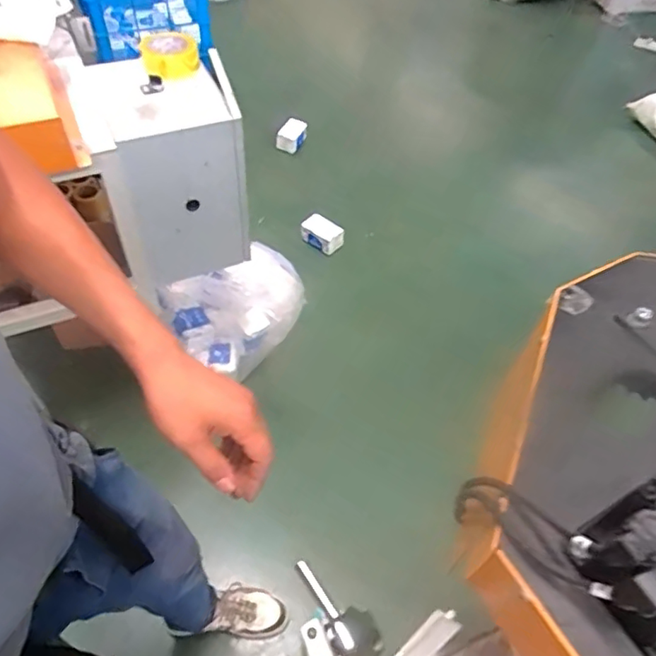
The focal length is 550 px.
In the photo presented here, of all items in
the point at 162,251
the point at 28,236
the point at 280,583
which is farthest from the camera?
the point at 280,583

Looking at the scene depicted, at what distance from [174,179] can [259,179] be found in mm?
1059

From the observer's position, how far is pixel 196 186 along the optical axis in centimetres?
116.0

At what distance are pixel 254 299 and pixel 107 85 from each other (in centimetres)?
75.6

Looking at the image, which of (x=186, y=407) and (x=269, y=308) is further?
(x=269, y=308)

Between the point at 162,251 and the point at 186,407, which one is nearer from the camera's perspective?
the point at 186,407

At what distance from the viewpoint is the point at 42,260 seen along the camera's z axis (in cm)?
45.1

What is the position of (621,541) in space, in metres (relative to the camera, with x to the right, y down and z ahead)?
(0.143, 0.104, 0.270)

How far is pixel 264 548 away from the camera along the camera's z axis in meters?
1.59

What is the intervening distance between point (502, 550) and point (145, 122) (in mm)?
1017

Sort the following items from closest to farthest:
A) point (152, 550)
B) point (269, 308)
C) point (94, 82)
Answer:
point (152, 550), point (94, 82), point (269, 308)

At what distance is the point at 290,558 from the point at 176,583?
758 millimetres

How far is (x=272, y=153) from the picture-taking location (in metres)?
2.42

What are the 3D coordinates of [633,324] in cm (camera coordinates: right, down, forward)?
(25.1, -0.3, 45.4)

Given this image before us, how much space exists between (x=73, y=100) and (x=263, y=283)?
2.648 feet

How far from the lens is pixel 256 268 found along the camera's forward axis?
178.6 centimetres

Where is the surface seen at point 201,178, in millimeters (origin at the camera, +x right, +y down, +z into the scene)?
(-264, -311, 1147)

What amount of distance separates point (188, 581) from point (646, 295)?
2.747 feet

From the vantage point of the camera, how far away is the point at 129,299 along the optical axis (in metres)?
0.46

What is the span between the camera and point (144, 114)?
3.551 ft

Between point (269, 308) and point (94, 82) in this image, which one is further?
point (269, 308)

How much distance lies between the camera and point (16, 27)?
1213mm

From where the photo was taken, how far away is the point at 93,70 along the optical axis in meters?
1.14
